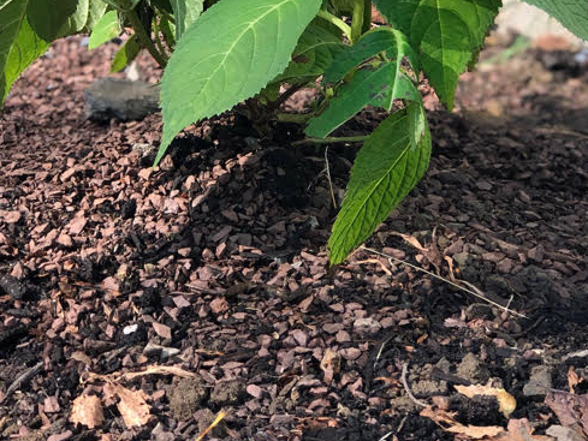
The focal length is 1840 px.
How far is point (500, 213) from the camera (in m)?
1.177
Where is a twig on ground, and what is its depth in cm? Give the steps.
Pixel: (451, 282)
Endpoints: (370, 249), (528, 316)
Span in the image = sqrt((528 - 370)^2 + (316 - 249)^2) = 172 px
Physical span ≈ 10.2 cm
Depth = focal length * physical span / span in the image = 1840 * 10.2 / 172 = 109.1 cm
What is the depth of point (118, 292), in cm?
108.6
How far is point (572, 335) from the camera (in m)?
1.056
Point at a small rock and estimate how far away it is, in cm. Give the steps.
Pixel: (119, 100)
Endpoints: (84, 101), (158, 99)
Span in the image = sqrt((158 - 84)^2 + (101 - 99)^2) = 74 px
Physical span ≈ 5.1 cm
Depth = focal length * physical span / span in the image = 1840 * 5.1 / 74 = 126.8 cm
